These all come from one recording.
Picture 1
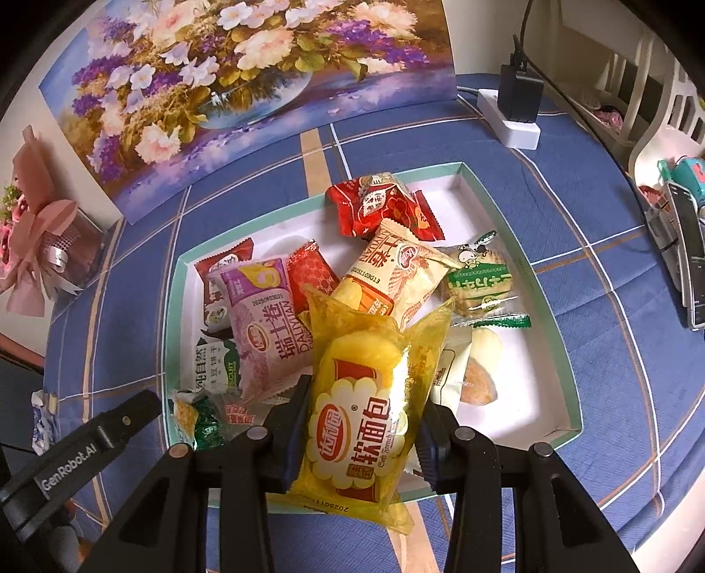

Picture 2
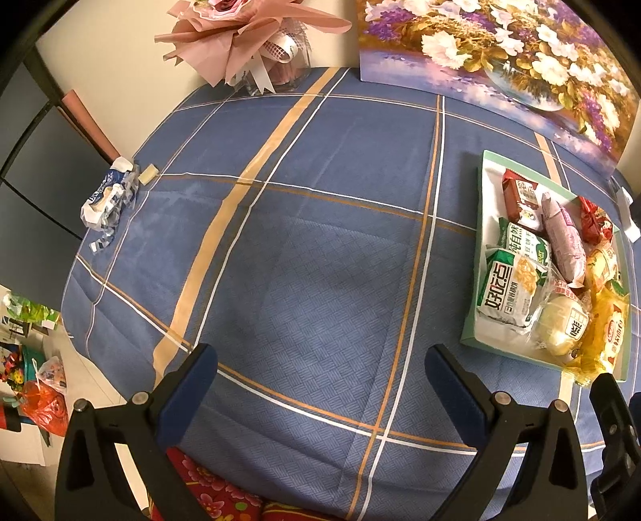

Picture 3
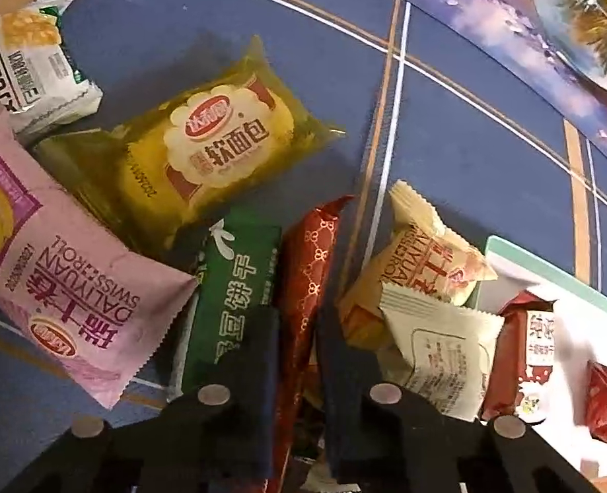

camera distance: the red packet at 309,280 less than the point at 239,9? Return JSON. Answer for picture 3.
{"estimate": true}
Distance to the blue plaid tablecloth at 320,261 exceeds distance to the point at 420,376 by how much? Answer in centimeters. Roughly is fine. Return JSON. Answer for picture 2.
{"estimate_cm": 5}
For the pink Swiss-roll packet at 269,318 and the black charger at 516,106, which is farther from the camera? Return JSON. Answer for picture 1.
{"estimate": "black charger"}
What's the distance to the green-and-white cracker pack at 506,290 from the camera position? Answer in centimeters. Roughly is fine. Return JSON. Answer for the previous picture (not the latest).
{"estimate_cm": 17}
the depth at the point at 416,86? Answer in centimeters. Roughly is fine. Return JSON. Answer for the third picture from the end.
{"estimate_cm": 27}
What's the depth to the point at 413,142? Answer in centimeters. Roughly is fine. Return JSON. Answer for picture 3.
{"estimate_cm": 22}
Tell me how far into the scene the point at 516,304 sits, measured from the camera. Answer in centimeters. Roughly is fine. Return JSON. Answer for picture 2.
{"estimate_cm": 16}
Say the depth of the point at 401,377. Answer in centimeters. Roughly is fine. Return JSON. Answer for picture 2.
{"estimate_cm": 18}
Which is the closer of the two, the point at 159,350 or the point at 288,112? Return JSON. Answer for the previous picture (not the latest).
{"estimate": "point at 159,350"}
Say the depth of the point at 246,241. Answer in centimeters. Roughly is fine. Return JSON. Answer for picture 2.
{"estimate_cm": 25}
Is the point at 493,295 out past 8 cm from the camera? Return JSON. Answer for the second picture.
{"estimate": true}
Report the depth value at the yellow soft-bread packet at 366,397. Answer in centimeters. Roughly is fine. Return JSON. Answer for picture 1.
{"estimate_cm": 9}
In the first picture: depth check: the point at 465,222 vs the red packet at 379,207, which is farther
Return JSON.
{"estimate": "point at 465,222"}
